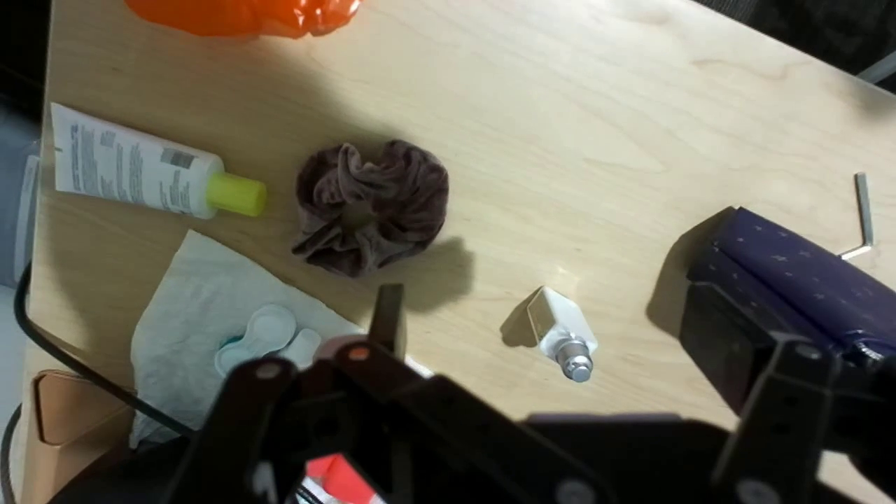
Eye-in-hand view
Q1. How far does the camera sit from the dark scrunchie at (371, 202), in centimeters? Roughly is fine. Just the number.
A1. 29

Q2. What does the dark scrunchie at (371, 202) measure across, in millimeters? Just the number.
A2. 88

